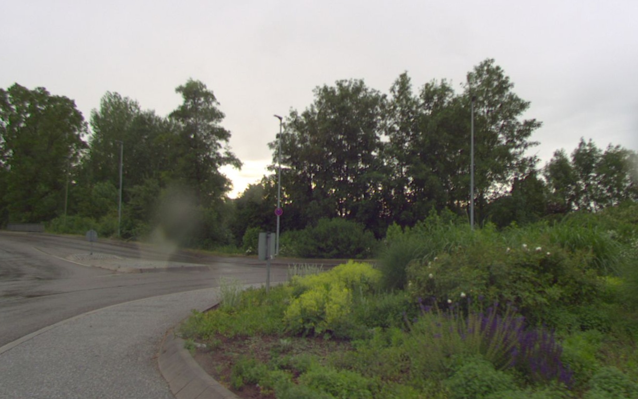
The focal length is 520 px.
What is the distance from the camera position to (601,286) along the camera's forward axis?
6.26 meters

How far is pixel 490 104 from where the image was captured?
3176 centimetres

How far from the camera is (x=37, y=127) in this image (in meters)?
69.5

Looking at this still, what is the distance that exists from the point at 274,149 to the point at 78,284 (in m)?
20.9

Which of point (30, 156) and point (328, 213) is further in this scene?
point (30, 156)

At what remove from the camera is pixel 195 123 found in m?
37.2

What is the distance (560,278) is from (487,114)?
89.7 feet

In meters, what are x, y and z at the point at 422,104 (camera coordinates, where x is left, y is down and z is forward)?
(-6.52, -5.75, 32.53)

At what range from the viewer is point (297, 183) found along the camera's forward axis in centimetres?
3427

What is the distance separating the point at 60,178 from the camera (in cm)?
7407

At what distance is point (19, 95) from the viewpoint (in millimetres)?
68465

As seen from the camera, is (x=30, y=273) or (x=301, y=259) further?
(x=301, y=259)

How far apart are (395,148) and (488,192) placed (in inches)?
250

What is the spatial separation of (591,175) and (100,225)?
4864cm

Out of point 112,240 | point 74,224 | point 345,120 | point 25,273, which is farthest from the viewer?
point 74,224

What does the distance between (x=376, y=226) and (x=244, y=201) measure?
35.3ft

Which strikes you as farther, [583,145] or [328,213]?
[583,145]

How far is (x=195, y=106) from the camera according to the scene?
38.3 m

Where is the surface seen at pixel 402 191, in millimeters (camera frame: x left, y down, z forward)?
(-4893, -446, 30357)

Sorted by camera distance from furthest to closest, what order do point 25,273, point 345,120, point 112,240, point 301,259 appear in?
point 112,240, point 345,120, point 301,259, point 25,273

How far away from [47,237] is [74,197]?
27.3ft

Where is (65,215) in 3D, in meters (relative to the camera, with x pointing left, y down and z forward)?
(33.62, 2.03, 69.29)

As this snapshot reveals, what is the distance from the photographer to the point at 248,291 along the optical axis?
13.2 metres
